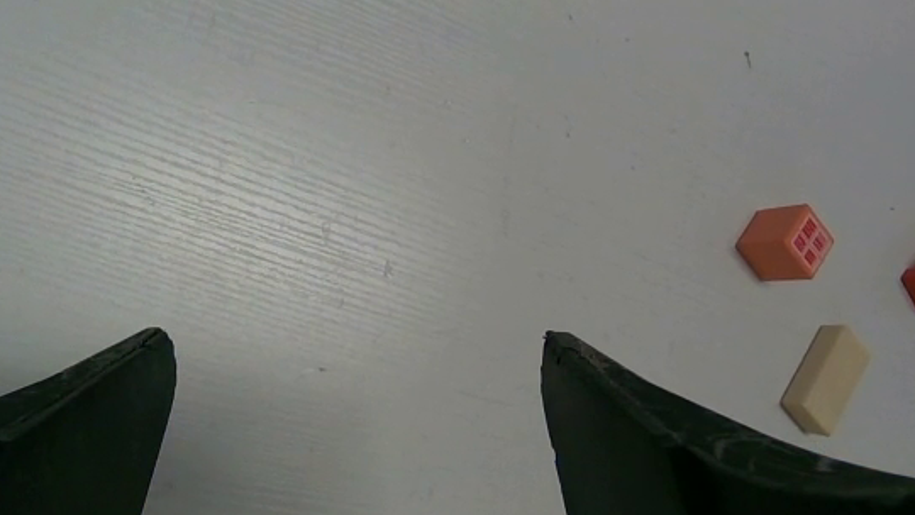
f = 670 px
### Determine the physical width of the brown block located at column 819, row 392. (Unit: mm)
32 mm

### Next: overall length of the brown block located at column 819, row 392. (Unit: mm)
64 mm

### How far do you reckon the brown block located at column 819, row 392 is from the cube located at column 785, row 243? (Unit: mm)
94 mm

